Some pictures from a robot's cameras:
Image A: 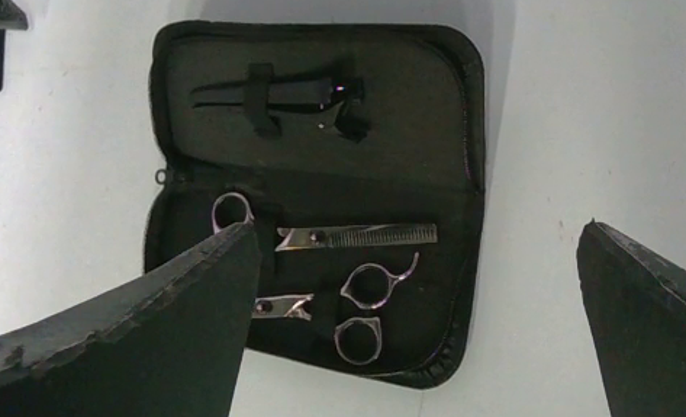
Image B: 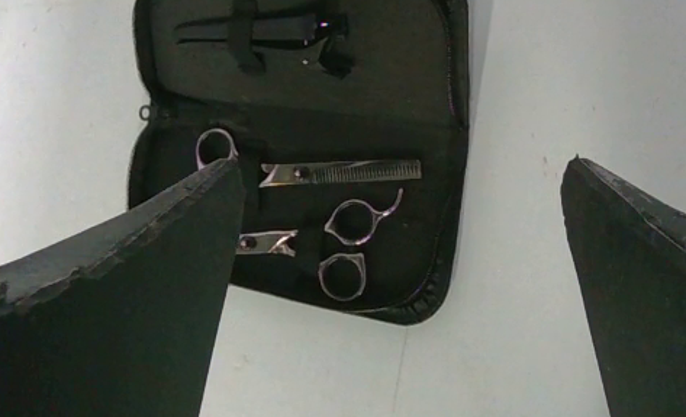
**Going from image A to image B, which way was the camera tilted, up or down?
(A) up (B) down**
B

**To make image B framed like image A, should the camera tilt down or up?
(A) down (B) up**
B

